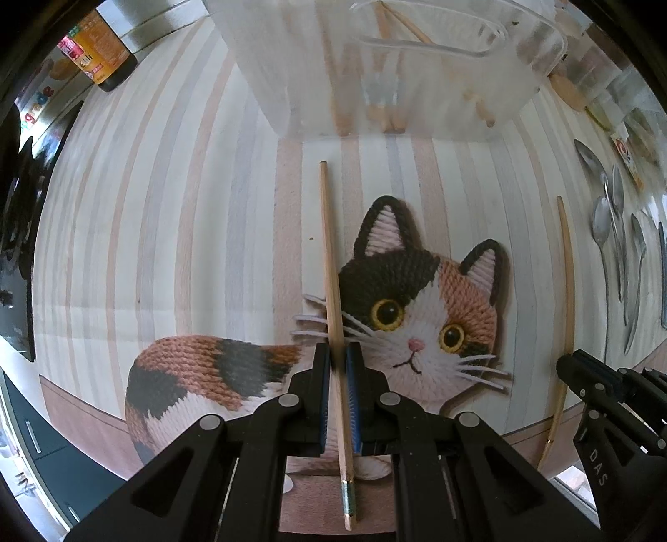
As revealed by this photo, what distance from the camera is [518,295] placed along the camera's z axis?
128 millimetres

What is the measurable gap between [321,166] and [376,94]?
0.173 ft

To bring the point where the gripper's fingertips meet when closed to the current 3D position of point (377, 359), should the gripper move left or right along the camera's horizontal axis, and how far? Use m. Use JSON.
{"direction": "right", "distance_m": 0.022}

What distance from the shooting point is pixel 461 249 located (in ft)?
0.430

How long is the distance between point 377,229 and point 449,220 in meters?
0.043

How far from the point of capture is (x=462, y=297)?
12.9 cm

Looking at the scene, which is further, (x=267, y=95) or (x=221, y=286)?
(x=221, y=286)

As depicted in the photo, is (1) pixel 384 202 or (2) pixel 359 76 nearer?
(2) pixel 359 76

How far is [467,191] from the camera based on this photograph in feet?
0.438

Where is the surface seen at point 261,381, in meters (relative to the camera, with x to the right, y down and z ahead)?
(-0.041, 0.054, 0.129)

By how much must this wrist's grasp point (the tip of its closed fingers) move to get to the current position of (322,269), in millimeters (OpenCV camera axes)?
(-7, -42, 2)

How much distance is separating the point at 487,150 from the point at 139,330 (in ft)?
0.880

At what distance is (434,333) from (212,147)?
182mm

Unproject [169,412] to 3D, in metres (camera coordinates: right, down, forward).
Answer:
(-0.112, 0.086, 0.129)

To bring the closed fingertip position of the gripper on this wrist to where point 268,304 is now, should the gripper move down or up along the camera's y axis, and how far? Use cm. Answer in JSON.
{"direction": "up", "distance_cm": 2.4}

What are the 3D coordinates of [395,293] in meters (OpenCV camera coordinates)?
(0.031, 0.005, 0.130)

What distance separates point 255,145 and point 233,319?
0.108 metres

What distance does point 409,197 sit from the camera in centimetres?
13.4

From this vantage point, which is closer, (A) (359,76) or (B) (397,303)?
(A) (359,76)

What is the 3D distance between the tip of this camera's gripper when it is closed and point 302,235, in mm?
63

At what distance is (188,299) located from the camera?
0.134m

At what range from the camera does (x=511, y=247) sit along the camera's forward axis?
5.12 inches

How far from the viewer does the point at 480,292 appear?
0.129 meters

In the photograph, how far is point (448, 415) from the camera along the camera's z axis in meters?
0.124

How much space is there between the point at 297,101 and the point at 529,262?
0.166 meters
